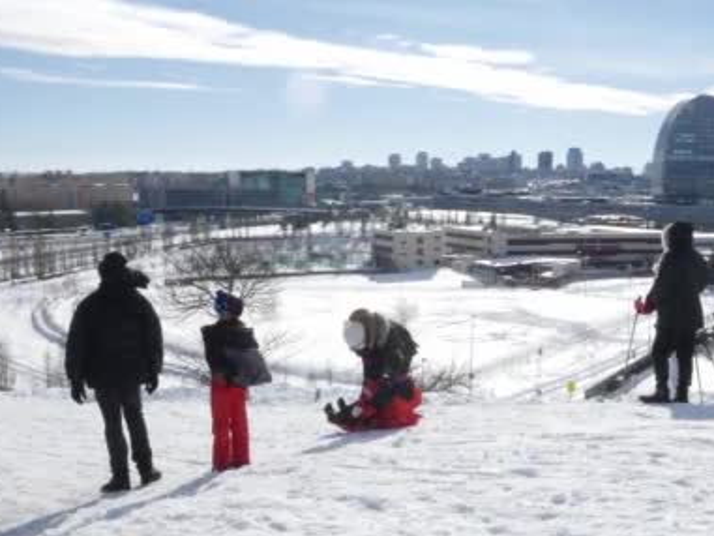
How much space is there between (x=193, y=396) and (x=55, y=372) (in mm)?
13770

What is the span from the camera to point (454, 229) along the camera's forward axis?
186 feet

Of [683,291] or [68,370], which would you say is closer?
[68,370]

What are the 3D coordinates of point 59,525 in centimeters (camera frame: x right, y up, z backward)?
(-105, -91, -323)

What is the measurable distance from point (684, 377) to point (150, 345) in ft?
10.6

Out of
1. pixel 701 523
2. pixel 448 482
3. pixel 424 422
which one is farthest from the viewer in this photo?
pixel 424 422

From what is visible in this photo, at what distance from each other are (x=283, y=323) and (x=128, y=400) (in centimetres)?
2439

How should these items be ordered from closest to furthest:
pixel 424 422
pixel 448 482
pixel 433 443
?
1. pixel 448 482
2. pixel 433 443
3. pixel 424 422

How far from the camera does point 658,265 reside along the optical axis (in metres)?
5.34

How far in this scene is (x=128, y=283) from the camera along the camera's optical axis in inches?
146

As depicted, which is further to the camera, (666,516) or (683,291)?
(683,291)

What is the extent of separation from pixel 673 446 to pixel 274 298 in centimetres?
2620

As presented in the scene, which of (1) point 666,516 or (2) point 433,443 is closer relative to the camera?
(1) point 666,516

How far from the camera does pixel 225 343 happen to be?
404 cm

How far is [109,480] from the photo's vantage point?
401 cm

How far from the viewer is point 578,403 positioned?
18.5 feet

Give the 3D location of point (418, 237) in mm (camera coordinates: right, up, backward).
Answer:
(3431, 1713, -50141)

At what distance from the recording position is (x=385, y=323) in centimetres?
468

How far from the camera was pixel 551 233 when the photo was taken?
5446 centimetres

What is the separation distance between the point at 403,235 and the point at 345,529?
46.8m

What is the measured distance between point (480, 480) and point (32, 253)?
158 feet

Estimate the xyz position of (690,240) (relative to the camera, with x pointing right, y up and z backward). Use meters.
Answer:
(1.97, 0.16, -5.30)

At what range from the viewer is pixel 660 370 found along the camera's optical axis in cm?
546
